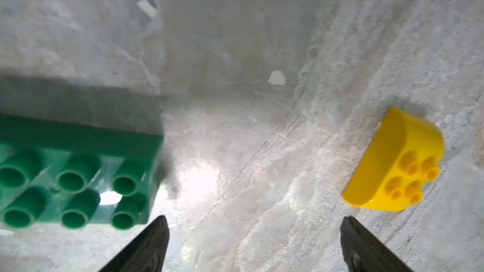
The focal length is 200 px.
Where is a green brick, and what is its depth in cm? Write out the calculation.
Location: (45, 168)
Edges: (56, 222), (68, 123)
Size in pixels = √((68 − 56)² + (222 − 123)²) = 100 px
Physical size ≈ 4.2 cm
Depth = focal length × physical size ÷ size in pixels = 200 × 4.2 ÷ 100 = 8.4 cm
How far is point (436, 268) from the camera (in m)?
0.210
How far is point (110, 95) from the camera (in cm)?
8.7
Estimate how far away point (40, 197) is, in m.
0.082
